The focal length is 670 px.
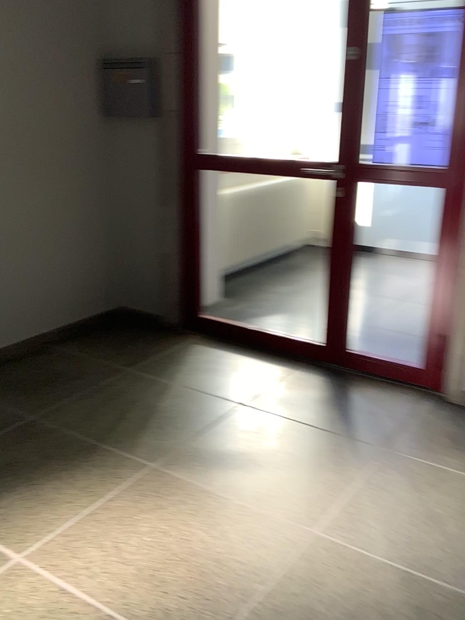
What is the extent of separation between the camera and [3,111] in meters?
3.42

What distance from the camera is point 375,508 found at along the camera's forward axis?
2438mm

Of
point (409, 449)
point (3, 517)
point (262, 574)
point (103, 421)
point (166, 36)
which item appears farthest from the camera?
point (166, 36)

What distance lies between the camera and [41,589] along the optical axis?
200cm

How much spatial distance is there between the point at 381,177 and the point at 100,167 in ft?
5.72

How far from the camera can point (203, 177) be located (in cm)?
415

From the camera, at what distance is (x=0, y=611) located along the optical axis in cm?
192

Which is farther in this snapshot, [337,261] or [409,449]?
[337,261]

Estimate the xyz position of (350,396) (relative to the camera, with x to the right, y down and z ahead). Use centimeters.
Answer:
(59, 43, 335)

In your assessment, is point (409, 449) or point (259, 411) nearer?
point (409, 449)

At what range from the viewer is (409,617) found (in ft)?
6.38

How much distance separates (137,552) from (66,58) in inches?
108

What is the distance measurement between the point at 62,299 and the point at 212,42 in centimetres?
181

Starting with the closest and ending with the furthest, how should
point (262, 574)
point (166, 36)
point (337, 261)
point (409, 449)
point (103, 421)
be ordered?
point (262, 574)
point (409, 449)
point (103, 421)
point (337, 261)
point (166, 36)

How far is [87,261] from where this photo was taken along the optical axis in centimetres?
415

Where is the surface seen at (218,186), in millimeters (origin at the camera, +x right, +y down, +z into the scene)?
(-91, -830, 4478)

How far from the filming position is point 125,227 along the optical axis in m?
4.25

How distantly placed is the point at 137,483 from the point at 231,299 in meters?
2.50

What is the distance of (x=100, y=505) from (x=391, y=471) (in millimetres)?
1146

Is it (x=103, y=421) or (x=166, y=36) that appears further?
(x=166, y=36)

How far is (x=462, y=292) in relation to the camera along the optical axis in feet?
10.3

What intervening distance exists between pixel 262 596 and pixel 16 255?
241 centimetres

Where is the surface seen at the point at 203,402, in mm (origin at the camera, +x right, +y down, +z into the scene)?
(-142, 449, 3244)
